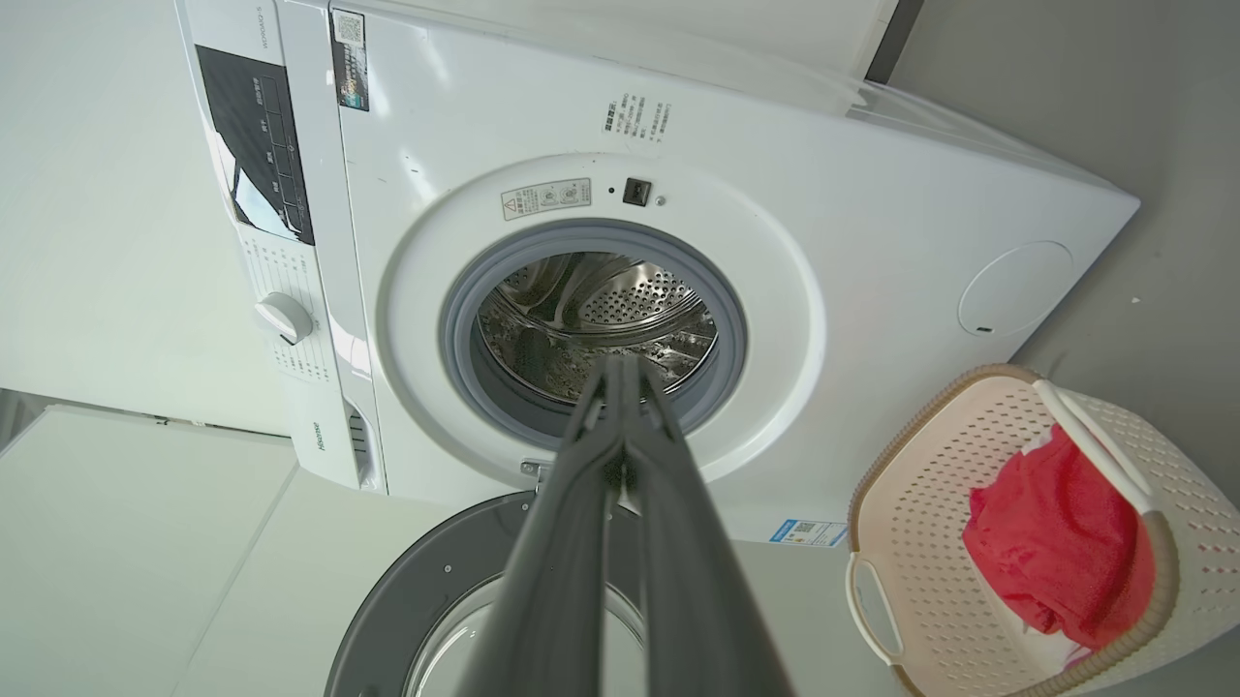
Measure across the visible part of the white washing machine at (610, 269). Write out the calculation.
Real size ≈ 81.9 cm
Edges: (236, 228), (1043, 317)
Size in pixels = √((1043 − 236)² + (317 − 228)²) = 812 px
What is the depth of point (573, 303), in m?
0.95
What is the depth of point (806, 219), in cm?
42.2
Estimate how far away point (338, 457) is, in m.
0.64
